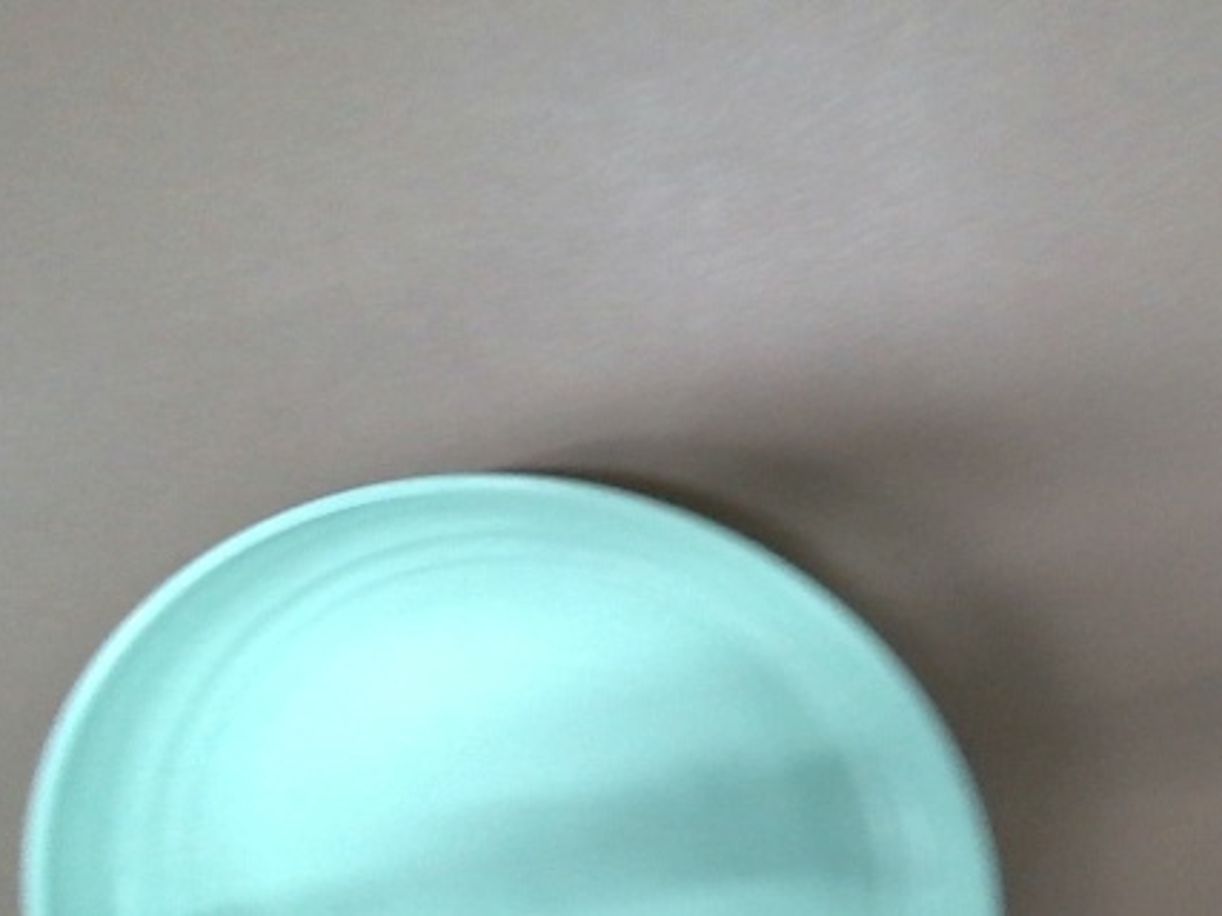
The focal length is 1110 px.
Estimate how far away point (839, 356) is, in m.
0.218
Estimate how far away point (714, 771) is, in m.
0.233
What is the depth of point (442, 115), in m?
0.207
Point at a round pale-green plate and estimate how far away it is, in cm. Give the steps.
Position in the image: (439, 742)
Endpoints: (26, 855), (960, 757)
Size in the image = sqrt((960 - 26)^2 + (855 - 757)^2) = 939 px
True size ≈ 18.5 cm
Distance from the camera = focal length * true size / size in the image = 1110 * 18.5 / 939 = 21.9 cm
